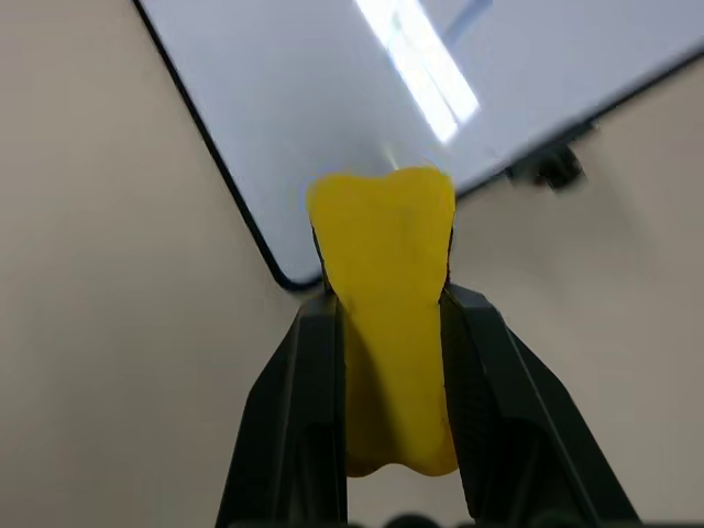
* **point x=359, y=260 observed depth:** 9.4cm
* **point x=343, y=186 observed depth:** 9.7cm
* **point x=340, y=216 observed depth:** 9.6cm
* **point x=397, y=415 observed depth:** 8.7cm
* **point x=428, y=385 observed depth:** 8.8cm
* **point x=380, y=460 observed depth:** 8.7cm
* **point x=366, y=249 z-depth:** 9.4cm
* **Distance (point x=428, y=385, point x=366, y=249):** 3.1cm
